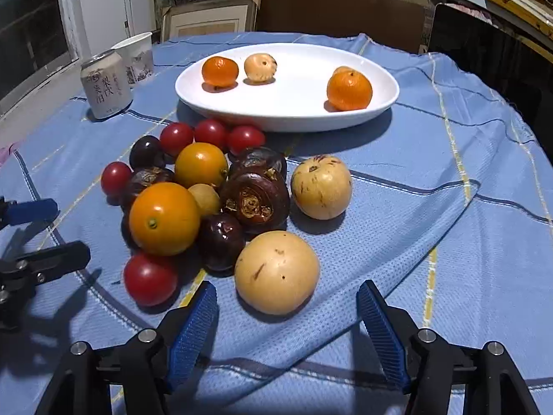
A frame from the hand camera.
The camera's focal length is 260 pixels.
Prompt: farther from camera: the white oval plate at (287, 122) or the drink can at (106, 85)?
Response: drink can

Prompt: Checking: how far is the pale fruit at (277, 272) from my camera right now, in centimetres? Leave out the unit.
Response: 11.4

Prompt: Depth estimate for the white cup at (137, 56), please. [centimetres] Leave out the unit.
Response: 28.8

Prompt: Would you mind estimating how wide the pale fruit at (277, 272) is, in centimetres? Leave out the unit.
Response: 4.0

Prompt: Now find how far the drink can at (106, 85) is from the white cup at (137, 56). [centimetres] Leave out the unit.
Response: 9.9

